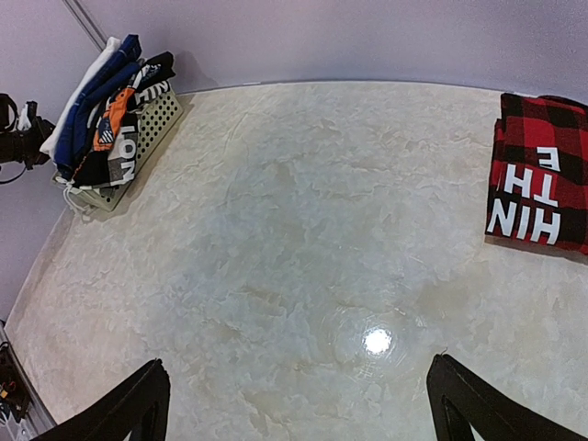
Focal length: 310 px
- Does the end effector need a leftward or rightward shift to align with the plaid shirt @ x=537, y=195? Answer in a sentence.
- I'd say right.
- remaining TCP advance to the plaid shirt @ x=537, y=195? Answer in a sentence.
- The plaid shirt @ x=537, y=195 is 0.173 metres ahead.
